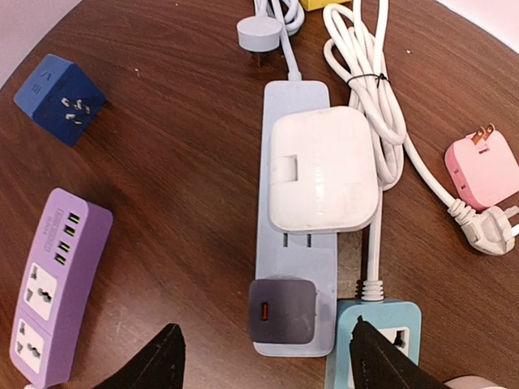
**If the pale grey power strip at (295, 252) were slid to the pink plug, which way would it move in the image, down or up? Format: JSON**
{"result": "up"}

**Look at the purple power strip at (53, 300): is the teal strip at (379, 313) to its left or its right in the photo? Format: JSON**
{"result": "right"}

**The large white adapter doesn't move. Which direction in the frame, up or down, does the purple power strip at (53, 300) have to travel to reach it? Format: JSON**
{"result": "up"}

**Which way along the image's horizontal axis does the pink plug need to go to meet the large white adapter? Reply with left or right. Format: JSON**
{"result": "left"}

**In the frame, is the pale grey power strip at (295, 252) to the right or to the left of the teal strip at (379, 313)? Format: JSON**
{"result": "left"}

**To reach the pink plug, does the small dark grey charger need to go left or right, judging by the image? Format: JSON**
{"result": "right"}

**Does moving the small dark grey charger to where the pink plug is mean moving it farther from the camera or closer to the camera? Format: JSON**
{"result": "farther"}

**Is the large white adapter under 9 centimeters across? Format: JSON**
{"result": true}

